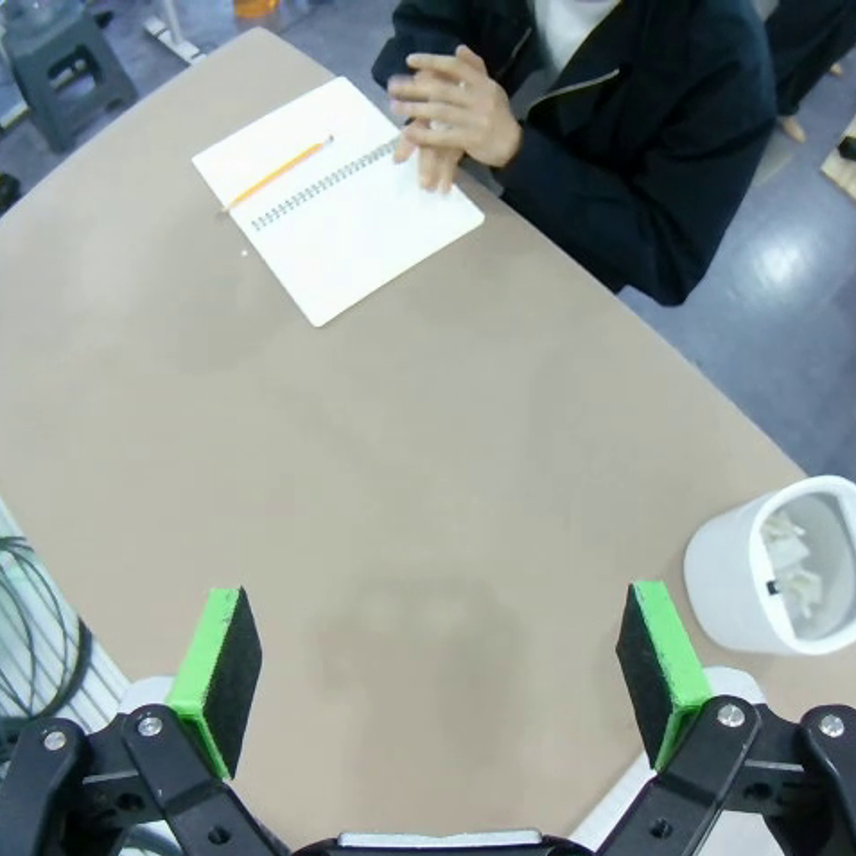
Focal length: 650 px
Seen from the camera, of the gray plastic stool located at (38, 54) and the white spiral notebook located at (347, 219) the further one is the gray plastic stool.
